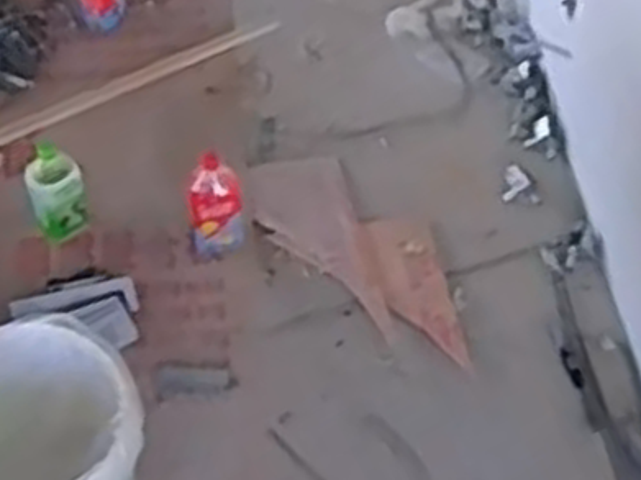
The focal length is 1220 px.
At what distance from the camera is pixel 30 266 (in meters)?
2.259

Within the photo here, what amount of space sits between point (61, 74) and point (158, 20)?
259 mm

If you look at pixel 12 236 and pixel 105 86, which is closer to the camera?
pixel 12 236

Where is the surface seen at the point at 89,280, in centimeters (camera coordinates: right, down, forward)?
(-42.3, 7.5, 221.1)

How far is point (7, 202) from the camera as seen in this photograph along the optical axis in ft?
7.715

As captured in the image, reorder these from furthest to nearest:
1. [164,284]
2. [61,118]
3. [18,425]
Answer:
[61,118] → [164,284] → [18,425]

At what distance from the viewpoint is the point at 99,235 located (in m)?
2.312

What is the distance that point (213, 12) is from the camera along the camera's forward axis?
2.722 m

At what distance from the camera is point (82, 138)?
2.458 metres

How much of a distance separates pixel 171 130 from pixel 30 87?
0.318 metres

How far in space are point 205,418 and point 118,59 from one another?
0.917 metres

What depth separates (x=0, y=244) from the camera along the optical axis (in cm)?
229.8

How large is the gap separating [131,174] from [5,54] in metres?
0.431

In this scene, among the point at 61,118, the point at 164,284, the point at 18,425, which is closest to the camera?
the point at 18,425

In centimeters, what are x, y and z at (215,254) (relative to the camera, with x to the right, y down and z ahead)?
(-20.0, 2.8, 231.7)

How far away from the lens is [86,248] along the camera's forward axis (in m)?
2.293

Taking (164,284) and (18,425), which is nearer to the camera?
(18,425)

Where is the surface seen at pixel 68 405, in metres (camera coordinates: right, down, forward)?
(-0.345, 0.226, 1.645)

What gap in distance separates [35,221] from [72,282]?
185mm

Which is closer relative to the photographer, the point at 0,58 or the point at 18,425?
the point at 18,425

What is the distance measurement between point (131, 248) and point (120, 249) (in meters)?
0.022

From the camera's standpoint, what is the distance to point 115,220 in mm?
2332

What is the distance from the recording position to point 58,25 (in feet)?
8.765
